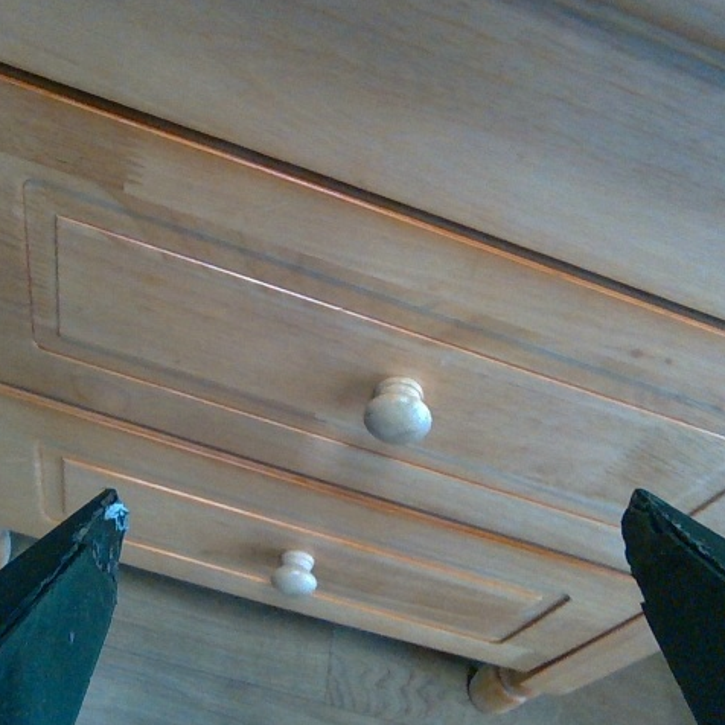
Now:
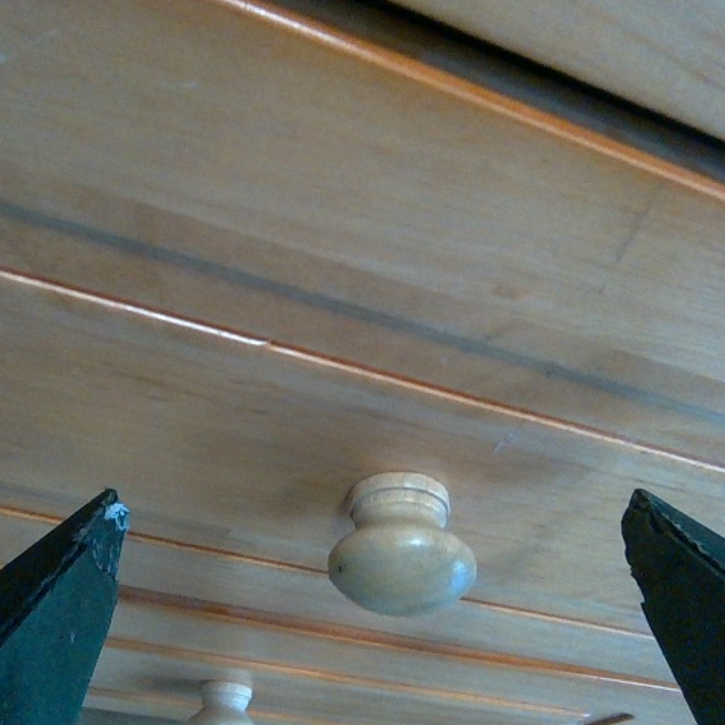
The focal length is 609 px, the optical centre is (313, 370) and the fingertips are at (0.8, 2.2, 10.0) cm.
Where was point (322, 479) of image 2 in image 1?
[363, 379]
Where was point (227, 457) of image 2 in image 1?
[319, 367]
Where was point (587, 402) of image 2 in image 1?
[477, 341]
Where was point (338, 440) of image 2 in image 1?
[371, 358]
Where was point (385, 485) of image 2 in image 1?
[392, 381]
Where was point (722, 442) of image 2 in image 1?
[543, 363]
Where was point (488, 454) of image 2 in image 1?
[438, 367]
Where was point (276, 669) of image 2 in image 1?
[327, 538]
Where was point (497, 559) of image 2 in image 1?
[452, 437]
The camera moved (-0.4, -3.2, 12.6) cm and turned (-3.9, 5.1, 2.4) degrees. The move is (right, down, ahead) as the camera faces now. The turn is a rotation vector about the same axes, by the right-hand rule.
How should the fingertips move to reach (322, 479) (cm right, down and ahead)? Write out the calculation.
Same point in image 1: (363, 379)
Lens distortion: small
Without the rotation = (363, 379) rotated by (3.9, -5.1, -2.4) degrees = (308, 337)
Disparity in y = 337 - 479 = -142 px
Pixels from centre = 337 - 370 = -33 px
Depth = (focal length × move down - pixels from centre × move ahead) / disparity = (609 × (-3.2) - (-33) × 12.6) / (-142) = (-1948.8 - (-415.8)) / (-142) = -1533 / (-142) = 10.8 cm
Right of the camera = (x - centre x) × depth / focal length = (322 - 313) × 10.8 / 609 = 0.2 cm
Down from the camera = (y - centre y) × depth / focal length = (479 - 370) × 10.8 / 609 = 1.9 cm
From the fingertips = (right, down, depth) - fingertips = (0.2, 1.9, 10.8) - (0.8, 2.2, 10.0) = (-0.6, -0.3, 0.8) cm
Between the fingers? maybe
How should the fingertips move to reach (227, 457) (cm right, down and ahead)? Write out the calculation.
Same point in image 1: (319, 367)
Lens distortion: small
Without the rotation = (319, 367) rotated by (3.9, -5.1, -2.4) degrees = (264, 326)
Disparity in y = 326 - 457 = -131 px
Pixels from centre = 326 - 370 = -44 px
Depth = (focal length × move down - pixels from centre × move ahead) / disparity = (609 × (-3.2) - (-44) × 12.6) / (-131) = (-1948.8 - (-554.4)) / (-131) = -1394.4 / (-131) = 10.6 cm
Right of the camera = (x - centre x) × depth / focal length = (227 - 313) × 10.6 / 609 = -1.5 cm
Down from the camera = (y - centre y) × depth / focal length = (457 - 370) × 10.6 / 609 = 1.5 cm
From the fingertips = (right, down, depth) - fingertips = (-1.5, 1.5, 10.6) - (0.8, 2.2, 10.0) = (-2.3, -0.7, 0.6) cm
Between the fingers? maybe
